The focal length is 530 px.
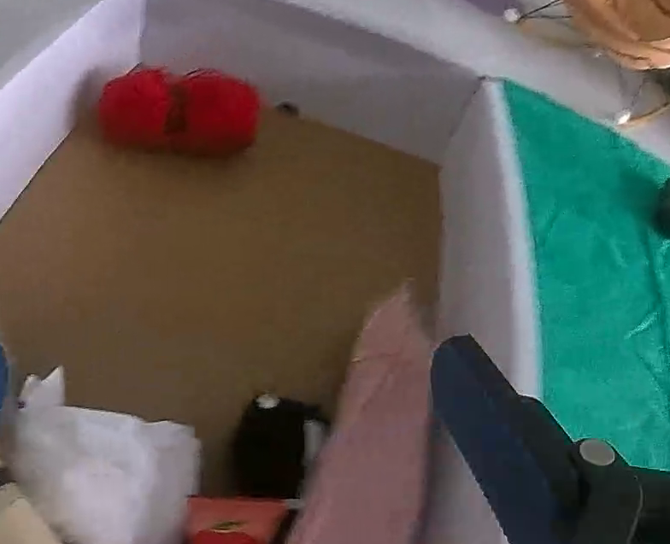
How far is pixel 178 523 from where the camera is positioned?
0.699 ft

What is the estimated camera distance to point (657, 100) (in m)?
2.198

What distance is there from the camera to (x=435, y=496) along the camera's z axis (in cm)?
26.0

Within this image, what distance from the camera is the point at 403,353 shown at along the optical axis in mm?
292

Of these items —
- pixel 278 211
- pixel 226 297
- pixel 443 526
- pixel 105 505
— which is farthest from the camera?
pixel 278 211

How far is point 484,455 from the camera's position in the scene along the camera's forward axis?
92mm

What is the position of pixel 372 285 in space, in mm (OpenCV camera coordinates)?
(26, 10, 362)

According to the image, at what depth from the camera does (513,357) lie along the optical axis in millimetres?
252

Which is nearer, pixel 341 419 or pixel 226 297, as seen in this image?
pixel 341 419

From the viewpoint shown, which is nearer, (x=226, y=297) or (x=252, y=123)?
(x=226, y=297)

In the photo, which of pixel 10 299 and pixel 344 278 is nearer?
pixel 10 299

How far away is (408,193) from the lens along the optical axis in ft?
1.412

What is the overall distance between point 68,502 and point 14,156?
0.729 ft

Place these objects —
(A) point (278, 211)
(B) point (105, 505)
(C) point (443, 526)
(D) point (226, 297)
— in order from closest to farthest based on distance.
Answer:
1. (B) point (105, 505)
2. (C) point (443, 526)
3. (D) point (226, 297)
4. (A) point (278, 211)

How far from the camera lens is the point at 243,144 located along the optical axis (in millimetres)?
386

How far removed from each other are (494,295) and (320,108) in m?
0.236

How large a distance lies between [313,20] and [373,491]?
0.331 meters

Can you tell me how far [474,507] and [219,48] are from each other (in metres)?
0.385

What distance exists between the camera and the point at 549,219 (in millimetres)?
469

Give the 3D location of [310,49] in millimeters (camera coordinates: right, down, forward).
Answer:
(-15, -177, 398)

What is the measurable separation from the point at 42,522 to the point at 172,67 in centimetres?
39.0

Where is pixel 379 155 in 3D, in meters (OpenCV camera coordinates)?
(0.039, -0.098, 0.447)

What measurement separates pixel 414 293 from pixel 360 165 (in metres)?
0.125
